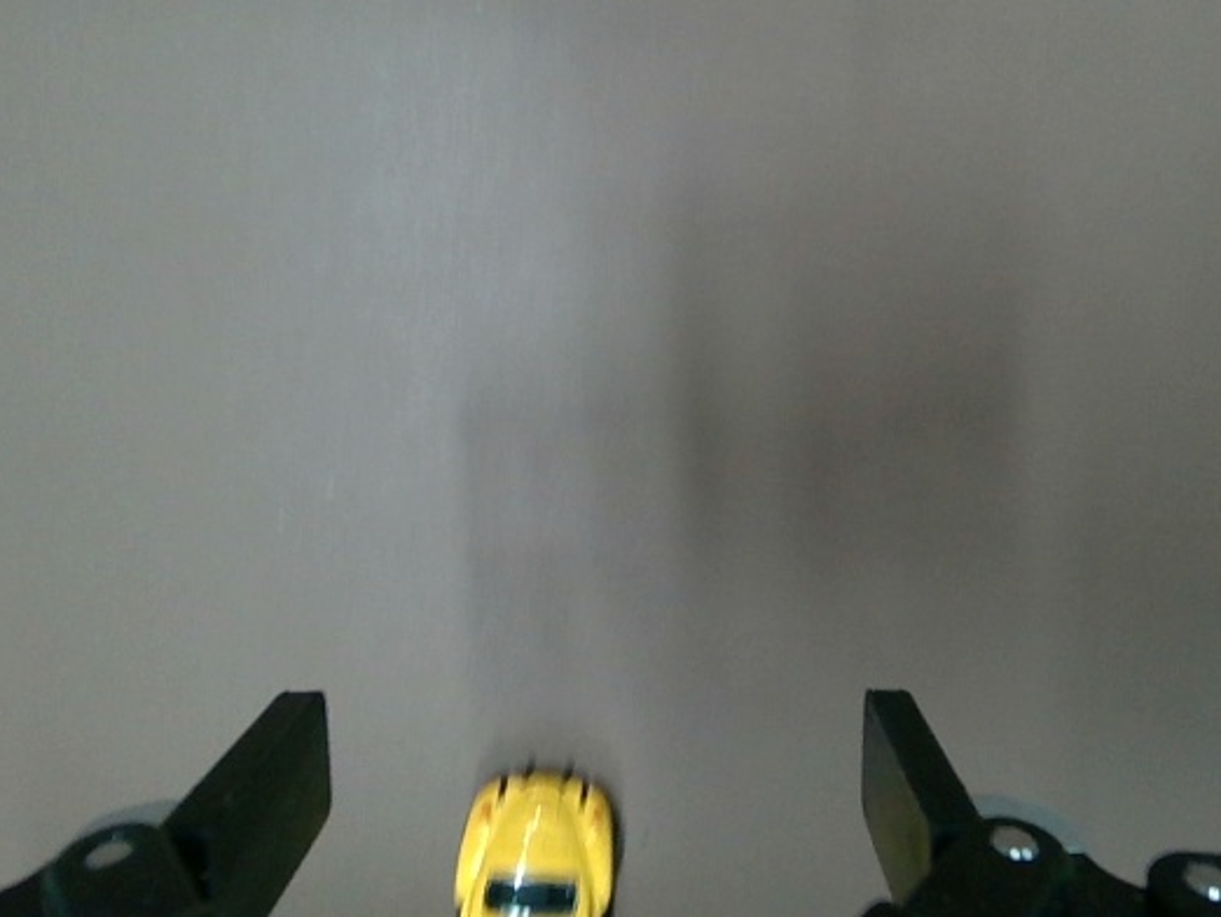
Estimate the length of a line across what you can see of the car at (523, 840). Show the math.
Physical size ≈ 4.5 cm
Endpoints: (461, 840), (621, 840)
Size in the image = 621 - 461 = 160 px
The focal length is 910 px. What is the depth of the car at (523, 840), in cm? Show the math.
Depth = focal length × physical size / size in the image = 910 × 4.5 / 160 = 25.6 cm
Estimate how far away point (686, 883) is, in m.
0.27
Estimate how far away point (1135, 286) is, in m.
0.26
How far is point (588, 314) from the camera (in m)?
0.26
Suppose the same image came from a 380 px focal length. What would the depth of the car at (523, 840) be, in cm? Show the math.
Depth = focal length × physical size / size in the image = 380 × 4.5 / 160 = 10.7 cm
